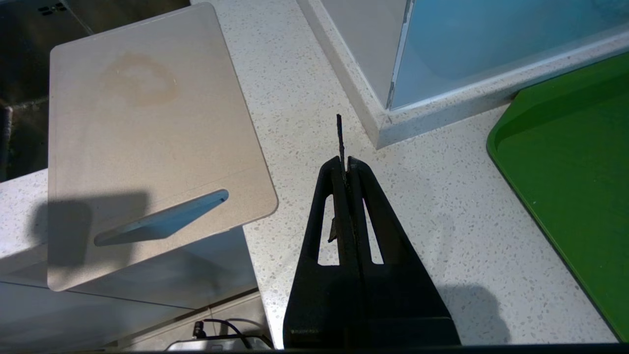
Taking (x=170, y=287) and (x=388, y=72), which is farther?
(x=170, y=287)

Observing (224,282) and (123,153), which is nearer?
(123,153)

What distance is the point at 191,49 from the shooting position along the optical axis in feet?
1.513

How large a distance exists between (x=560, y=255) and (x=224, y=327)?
106.0 centimetres

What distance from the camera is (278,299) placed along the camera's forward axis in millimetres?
309

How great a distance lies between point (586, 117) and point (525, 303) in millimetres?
244

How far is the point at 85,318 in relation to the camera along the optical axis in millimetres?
685

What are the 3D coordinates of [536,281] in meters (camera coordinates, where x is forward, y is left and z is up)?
(0.303, -0.215, -0.102)

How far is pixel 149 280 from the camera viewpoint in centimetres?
56.4

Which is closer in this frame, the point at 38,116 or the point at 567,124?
the point at 567,124

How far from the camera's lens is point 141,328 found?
3.274ft

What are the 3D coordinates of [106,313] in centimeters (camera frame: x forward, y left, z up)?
(71.1, 47.1, -31.0)

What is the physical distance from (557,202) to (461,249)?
12.0cm

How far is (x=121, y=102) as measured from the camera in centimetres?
42.0

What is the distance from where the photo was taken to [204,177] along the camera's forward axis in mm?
369

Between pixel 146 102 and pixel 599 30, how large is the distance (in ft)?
1.815

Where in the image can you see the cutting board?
(148, 137)

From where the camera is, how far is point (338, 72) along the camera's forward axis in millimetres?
413
